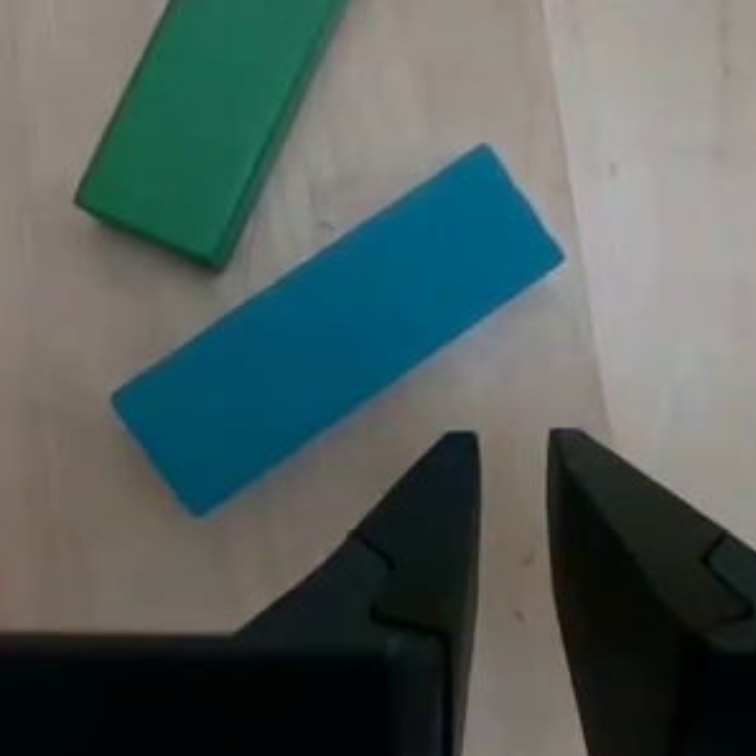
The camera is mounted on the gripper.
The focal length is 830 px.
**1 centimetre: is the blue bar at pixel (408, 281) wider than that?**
Yes.

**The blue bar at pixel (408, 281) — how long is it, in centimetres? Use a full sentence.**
The maximum extent of the blue bar at pixel (408, 281) is roughly 7.1 centimetres.

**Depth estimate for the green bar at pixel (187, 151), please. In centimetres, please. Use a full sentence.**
The camera is separated from the green bar at pixel (187, 151) by 12.9 centimetres.

